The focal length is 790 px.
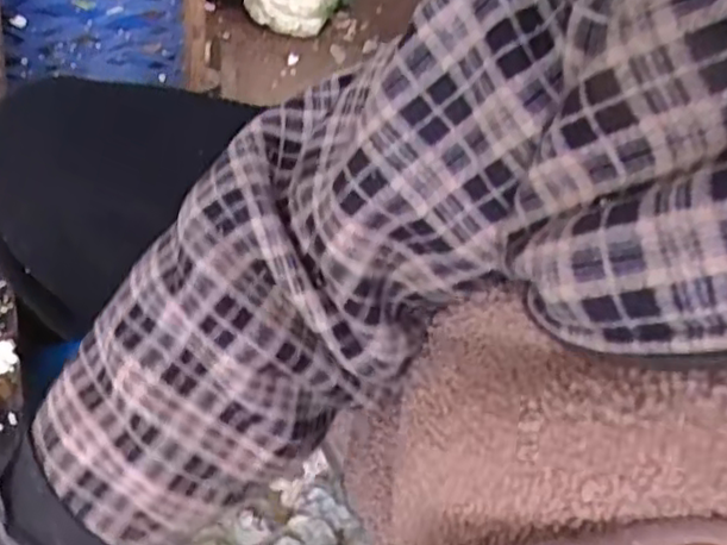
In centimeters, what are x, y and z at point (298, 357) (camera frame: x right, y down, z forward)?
(-2.8, 3.5, 33.1)

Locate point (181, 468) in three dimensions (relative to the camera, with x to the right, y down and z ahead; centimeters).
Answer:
(-7.9, 8.4, 33.8)

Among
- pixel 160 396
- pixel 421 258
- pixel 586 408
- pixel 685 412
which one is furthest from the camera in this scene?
pixel 160 396

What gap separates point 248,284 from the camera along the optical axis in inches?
12.78

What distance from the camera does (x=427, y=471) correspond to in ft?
0.91

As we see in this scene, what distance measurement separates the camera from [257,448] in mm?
350

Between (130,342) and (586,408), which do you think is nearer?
(586,408)

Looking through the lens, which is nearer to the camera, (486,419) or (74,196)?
(486,419)

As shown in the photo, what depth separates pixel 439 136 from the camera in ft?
0.84

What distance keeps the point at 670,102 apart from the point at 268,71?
1034 mm

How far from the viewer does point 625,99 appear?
0.643 feet

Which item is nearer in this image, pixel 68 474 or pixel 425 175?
pixel 425 175

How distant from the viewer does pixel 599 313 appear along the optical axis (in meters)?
0.21

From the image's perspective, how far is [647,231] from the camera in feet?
0.62

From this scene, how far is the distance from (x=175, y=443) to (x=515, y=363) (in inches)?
6.03

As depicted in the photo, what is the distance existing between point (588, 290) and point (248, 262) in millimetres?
161

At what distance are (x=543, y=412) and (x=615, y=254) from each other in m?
0.06

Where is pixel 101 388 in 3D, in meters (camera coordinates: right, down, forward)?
(-0.117, 0.052, 0.346)

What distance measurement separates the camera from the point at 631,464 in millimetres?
213

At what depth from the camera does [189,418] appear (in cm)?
33.8

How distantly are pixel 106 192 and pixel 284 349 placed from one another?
0.19 metres

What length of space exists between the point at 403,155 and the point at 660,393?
0.340 ft

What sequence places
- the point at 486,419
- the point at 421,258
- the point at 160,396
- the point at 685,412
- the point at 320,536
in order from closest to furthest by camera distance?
1. the point at 685,412
2. the point at 486,419
3. the point at 421,258
4. the point at 160,396
5. the point at 320,536
